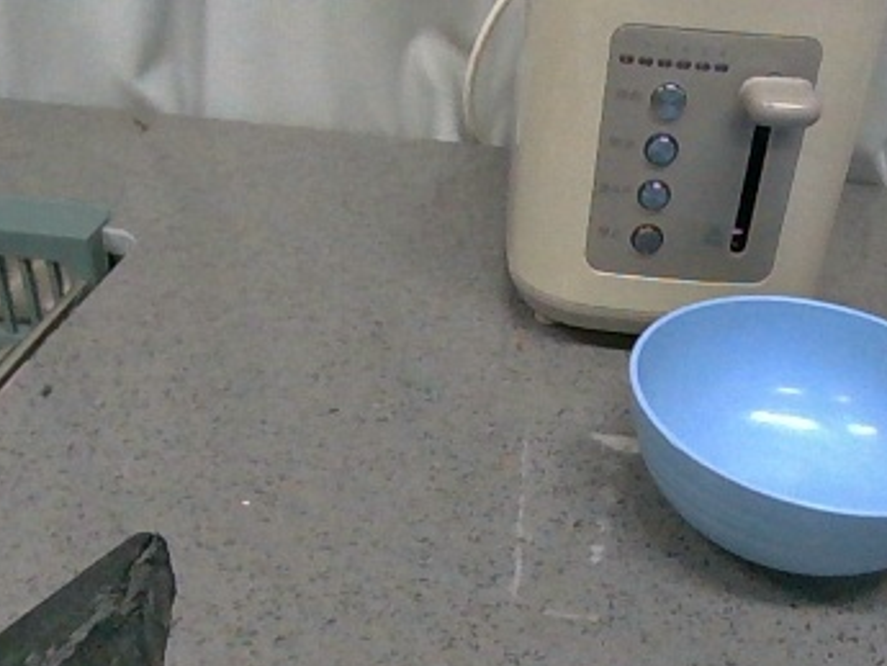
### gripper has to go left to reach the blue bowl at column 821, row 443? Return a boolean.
False

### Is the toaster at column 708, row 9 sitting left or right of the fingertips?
right

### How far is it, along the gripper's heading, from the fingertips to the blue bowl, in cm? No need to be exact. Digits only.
28

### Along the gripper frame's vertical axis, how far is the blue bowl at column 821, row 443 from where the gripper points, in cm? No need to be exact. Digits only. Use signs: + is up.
-17

